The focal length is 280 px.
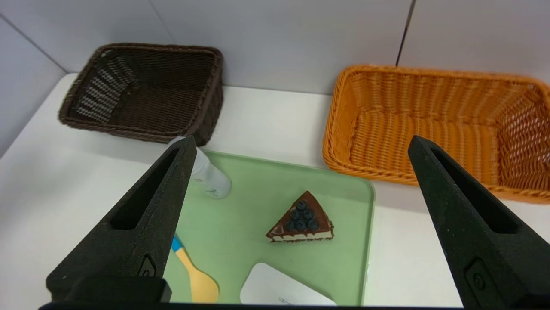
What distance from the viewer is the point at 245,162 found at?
0.514m

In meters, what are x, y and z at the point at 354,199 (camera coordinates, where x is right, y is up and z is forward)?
(0.124, -0.069, 0.446)

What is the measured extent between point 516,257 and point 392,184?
16.06 inches

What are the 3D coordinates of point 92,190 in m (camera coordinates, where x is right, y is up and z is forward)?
(-0.363, -0.065, 0.545)

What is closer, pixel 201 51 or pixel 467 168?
pixel 467 168

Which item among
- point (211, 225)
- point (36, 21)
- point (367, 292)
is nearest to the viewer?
point (367, 292)

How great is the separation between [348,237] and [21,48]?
0.822m

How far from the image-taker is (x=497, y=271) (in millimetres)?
66

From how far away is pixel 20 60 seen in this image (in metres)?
0.643

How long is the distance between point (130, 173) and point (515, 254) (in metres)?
0.594

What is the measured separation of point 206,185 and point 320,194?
0.184 meters

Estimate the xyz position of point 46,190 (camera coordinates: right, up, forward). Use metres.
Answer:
(-0.470, -0.069, 0.563)

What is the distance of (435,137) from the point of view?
1.520ft

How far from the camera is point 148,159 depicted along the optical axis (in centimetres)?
55.6

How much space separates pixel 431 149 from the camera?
107 millimetres

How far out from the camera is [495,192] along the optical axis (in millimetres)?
336

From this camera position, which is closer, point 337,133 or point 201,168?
point 201,168

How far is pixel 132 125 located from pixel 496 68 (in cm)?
66.0

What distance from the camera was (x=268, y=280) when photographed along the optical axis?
38.6 cm

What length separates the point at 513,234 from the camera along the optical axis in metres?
0.071

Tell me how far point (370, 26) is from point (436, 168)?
36.7 centimetres

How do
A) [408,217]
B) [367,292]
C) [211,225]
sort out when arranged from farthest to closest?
[211,225], [408,217], [367,292]

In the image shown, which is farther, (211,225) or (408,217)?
(211,225)
